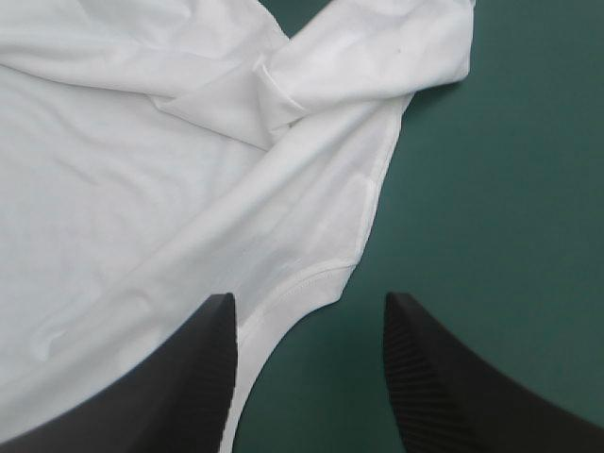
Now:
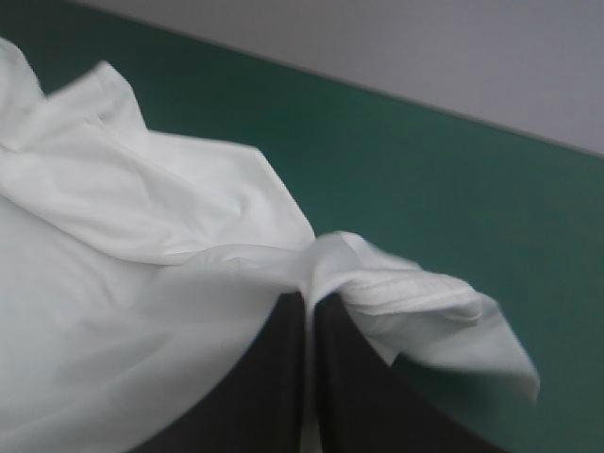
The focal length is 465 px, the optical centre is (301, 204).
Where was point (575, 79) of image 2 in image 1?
out of view
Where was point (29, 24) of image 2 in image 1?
out of view
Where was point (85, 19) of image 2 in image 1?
out of view
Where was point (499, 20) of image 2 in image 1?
out of view
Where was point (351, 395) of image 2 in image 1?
on the gripper
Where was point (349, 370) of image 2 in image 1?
on the gripper
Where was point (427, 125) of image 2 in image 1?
out of view
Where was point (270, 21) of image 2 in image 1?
out of view
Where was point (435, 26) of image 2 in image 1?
out of view
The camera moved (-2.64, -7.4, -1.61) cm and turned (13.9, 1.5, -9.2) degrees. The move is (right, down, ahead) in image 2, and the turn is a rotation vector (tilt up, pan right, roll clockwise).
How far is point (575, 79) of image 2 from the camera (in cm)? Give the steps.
Match in image 1: out of view, so can't triangulate
Depth by eye ≈ 49.8 cm
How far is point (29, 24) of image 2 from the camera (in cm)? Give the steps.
Match in image 1: out of view, so can't triangulate
Depth by eye ≈ 55.5 cm
